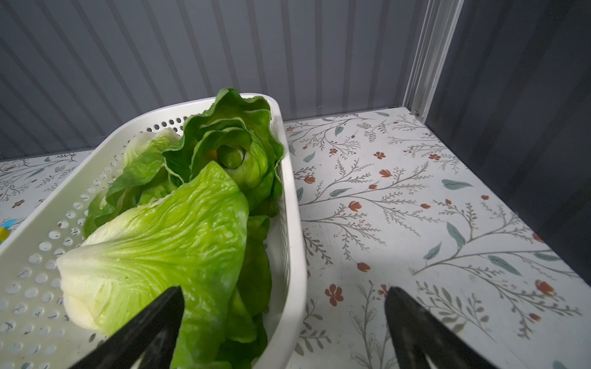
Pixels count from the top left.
The horizontal offset in the image from the tool tip to the white basket at pixel <42, 340> is 7.9 inches left.
Along the gripper's pointing direction, the white basket at pixel <42, 340> lies ahead of the fingertips by 1.3 inches.
